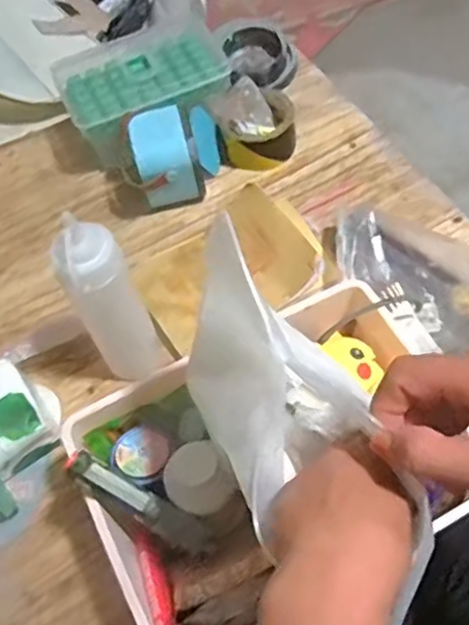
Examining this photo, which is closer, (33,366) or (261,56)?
(33,366)

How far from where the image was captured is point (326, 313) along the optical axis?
0.607 meters

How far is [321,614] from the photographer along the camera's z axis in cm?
25.4

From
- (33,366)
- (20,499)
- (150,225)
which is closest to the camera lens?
(20,499)

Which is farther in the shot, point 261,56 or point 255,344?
point 261,56

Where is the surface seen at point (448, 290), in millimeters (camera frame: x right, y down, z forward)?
(216, -22, 636)

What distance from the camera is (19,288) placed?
2.425 feet

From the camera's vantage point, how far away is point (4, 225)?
0.786 metres

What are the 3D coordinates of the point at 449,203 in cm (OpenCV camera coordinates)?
(25.0, -12.5, 74.1)

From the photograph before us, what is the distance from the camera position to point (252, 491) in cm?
33.9

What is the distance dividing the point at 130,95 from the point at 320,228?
0.271m

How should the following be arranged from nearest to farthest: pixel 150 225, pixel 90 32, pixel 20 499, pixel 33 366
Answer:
pixel 20 499 < pixel 33 366 < pixel 150 225 < pixel 90 32

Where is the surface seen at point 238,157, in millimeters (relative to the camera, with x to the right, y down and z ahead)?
(8, -199, 859)

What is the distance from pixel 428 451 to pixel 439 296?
1.273 feet

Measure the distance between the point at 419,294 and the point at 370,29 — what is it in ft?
4.016

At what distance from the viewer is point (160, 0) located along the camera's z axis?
1.409 metres

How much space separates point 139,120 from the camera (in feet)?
2.375

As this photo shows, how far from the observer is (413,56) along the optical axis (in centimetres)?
164.0

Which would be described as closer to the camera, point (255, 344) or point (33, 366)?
point (255, 344)

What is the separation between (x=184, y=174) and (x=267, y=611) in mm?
545

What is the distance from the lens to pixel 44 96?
936 millimetres

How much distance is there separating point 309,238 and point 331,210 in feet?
0.191

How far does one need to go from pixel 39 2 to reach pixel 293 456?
97.2cm
